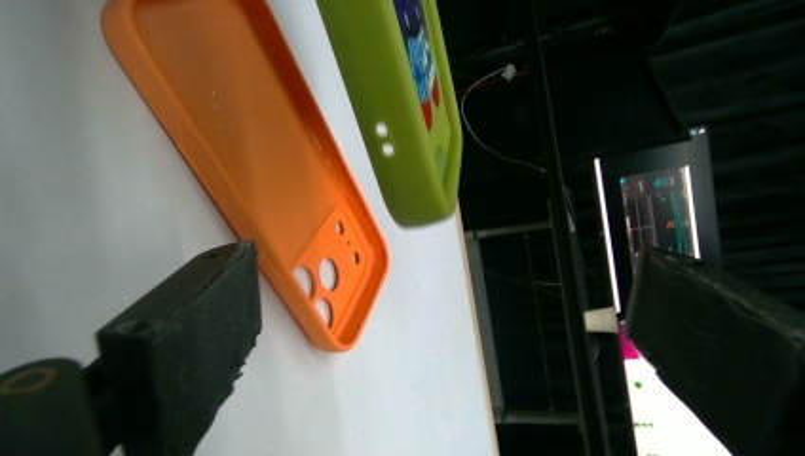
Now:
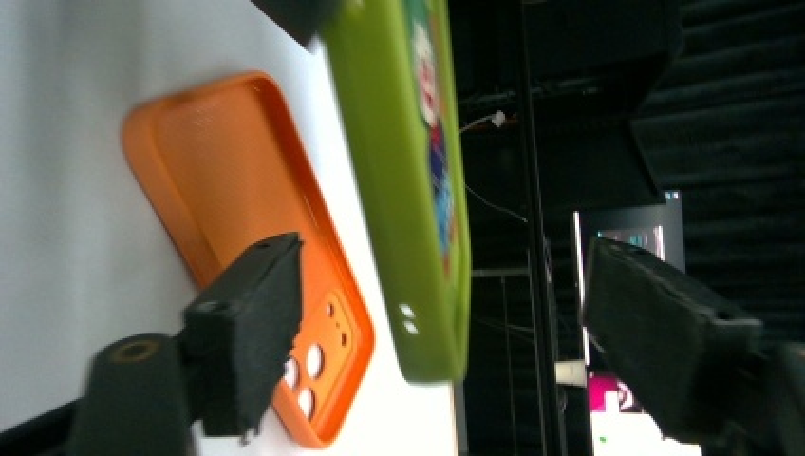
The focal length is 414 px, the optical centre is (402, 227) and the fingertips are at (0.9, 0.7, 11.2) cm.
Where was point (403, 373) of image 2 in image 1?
[390, 212]
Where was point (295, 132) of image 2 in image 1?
[285, 44]
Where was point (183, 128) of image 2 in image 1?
[166, 26]
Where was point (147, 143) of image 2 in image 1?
[128, 30]
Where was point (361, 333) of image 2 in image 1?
[373, 252]
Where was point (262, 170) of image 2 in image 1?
[255, 80]
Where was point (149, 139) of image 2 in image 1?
[130, 27]
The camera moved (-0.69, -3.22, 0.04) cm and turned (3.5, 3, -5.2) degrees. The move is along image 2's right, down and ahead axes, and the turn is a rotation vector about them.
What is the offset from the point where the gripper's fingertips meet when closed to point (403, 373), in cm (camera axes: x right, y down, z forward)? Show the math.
Same point in image 1: (390, 212)
Lens distortion: small
With the camera's turn undone = (390, 212) rotated by (-3.5, -3, 5.2) degrees = (369, 235)
Parallax in y = 235 - 373 = -138 px
Pixels from centre = 235 - 227 = 8 px
Depth = (focal length * move down - pixels from centre * move ahead) / parallax = (414 * (-3.22) - 8 * 0.04) / (-138) = (-1333.08 - 0.32) / (-138) = -1333.4 / (-138) = 9.7 cm
Right of the camera = (x - centre x) * depth / focal length = (403 - 402) * 9.7 / 414 = 0.0 cm
Down from the camera = (y - centre y) * depth / focal length = (373 - 227) * 9.7 / 414 = 3.4 cm
From the fingertips = (right, down, depth) - fingertips = (0.0, 3.4, 9.7) - (0.9, 0.7, 11.2) = (-0.9, 2.7, -1.5) cm
Would closing now pinch that exact spot? no
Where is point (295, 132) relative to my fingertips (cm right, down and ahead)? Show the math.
Same point in image 1: (285, 44)
Lens distortion: small
With the camera's turn undone = (285, 44) rotated by (-3.5, -3, 5.2) degrees = (280, 60)
Parallax in y = 60 - 132 = -72 px
Pixels from centre = 60 - 227 = -167 px
Depth = (focal length * move down - pixels from centre * move ahead) / parallax = (414 * (-3.22) - (-167) * 0.04) / (-72) = (-1333.08 - (-6.68)) / (-72) = -1326.4 / (-72) = 18.4 cm
Right of the camera = (x - centre x) * depth / focal length = (295 - 402) * 18.4 / 414 = -4.8 cm
Down from the camera = (y - centre y) * depth / focal length = (132 - 227) * 18.4 / 414 = -4.2 cm
From the fingertips = (right, down, depth) - fingertips = (-4.8, -4.2, 18.4) - (0.9, 0.7, 11.2) = (-5.7, -4.9, 7.2) cm
Would closing now pinch that exact spot? no
